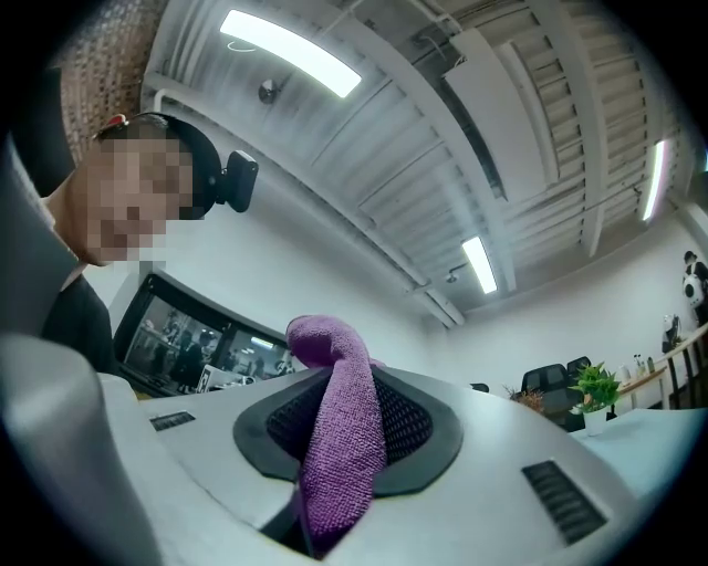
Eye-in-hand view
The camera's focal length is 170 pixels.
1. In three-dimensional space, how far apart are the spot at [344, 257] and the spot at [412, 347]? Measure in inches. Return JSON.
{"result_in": 81.3}
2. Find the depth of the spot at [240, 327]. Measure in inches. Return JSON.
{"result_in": 57.7}
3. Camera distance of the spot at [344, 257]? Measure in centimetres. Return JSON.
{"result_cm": 273.6}
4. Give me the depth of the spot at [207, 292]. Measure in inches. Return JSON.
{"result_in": 50.9}
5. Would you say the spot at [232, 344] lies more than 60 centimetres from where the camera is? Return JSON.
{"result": true}
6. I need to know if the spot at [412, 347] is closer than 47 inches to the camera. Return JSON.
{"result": false}
